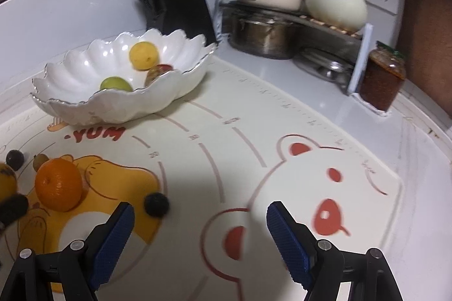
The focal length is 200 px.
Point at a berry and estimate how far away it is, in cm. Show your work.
Position in the image: (156, 204)
Edge pixels: (146, 195), (166, 214)
Apparent span = sqrt((166 - 146)^2 + (214 - 195)^2) = 28 px
Physical span ≈ 2.2 cm
Depth = focal length * physical span / apparent span = 200 * 2.2 / 28 = 15.7 cm
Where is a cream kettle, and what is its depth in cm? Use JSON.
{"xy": [336, 1], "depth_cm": 26.3}
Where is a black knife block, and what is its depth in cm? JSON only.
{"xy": [177, 3], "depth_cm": 33.5}
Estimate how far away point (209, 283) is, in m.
0.117
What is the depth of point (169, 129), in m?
0.238
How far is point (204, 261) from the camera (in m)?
0.129
